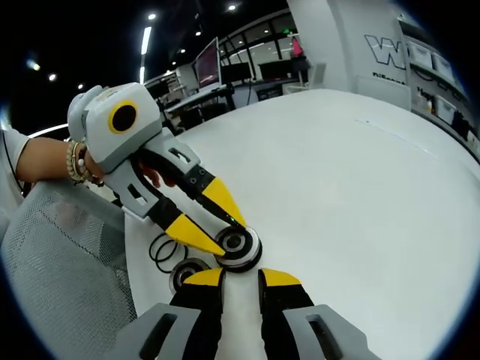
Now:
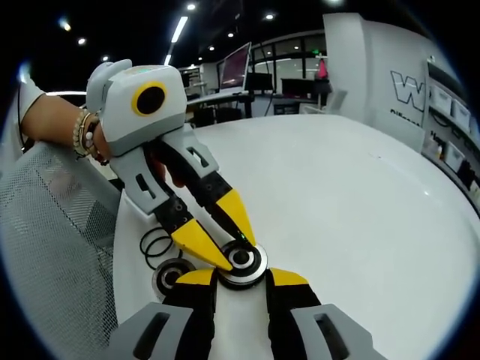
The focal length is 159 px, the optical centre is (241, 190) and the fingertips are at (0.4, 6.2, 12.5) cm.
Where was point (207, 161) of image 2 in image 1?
[189, 157]
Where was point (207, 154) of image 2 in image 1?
[188, 151]
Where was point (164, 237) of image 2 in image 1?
[170, 240]
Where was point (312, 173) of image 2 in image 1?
[299, 150]
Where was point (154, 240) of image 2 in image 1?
[162, 245]
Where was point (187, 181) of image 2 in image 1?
[176, 179]
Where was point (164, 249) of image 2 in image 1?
[171, 251]
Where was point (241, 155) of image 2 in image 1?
[228, 147]
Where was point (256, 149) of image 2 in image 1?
[242, 139]
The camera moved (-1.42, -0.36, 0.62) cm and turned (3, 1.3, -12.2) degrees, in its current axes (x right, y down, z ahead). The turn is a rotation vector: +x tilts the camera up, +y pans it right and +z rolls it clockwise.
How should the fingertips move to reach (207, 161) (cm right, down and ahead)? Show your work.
In image 1: (189, 157)
Lens distortion: small
With the camera's turn undone = (189, 157) rotated by (-3, -1.3, 12.2) degrees = (193, 155)
Disparity in x = 193 − 207 = -14 px
Pixels from centre = 193 − 241 = -48 px
Depth = (focal length × move right − pixels from centre × move ahead) ÷ disparity = (159 × (-1.42) − (-48) × 0.62) ÷ (-14) = (-225.78 − (-29.76)) ÷ (-14) = -196.02 ÷ (-14) = 14.0 cm
Right of the camera = (x − centre x) × depth ÷ focal length = (207 − 241) × 14.0 ÷ 159 = -3.0 cm
Down from the camera = (y − centre y) × depth ÷ focal length = (161 − 190) × 14.0 ÷ 159 = -2.6 cm
Offset = (right, down, depth) − fingertips = (-3.0, -2.6, 14.0) − (0.4, 6.2, 12.5) = (-3.4, -8.8, 1.5) cm
Between the fingers? no
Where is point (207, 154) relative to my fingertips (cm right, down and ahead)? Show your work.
In image 1: (188, 151)
Lens distortion: small
With the camera's turn undone = (188, 151) rotated by (-3, -1.3, 12.2) degrees = (193, 149)
Disparity in x = 193 − 207 = -14 px
Pixels from centre = 193 − 241 = -48 px
Depth = (focal length × move right − pixels from centre × move ahead) ÷ disparity = (159 × (-1.42) − (-48) × 0.62) ÷ (-14) = (-225.78 − (-29.76)) ÷ (-14) = -196.02 ÷ (-14) = 14.0 cm
Right of the camera ≈ -3.2 cm
Down from the camera ≈ -3.2 cm
Offset = (right, down, depth) − fingertips = (-3.2, -3.2, 14.0) − (0.4, 6.2, 12.5) = (-3.6, -9.4, 1.5) cm
Between the fingers? no
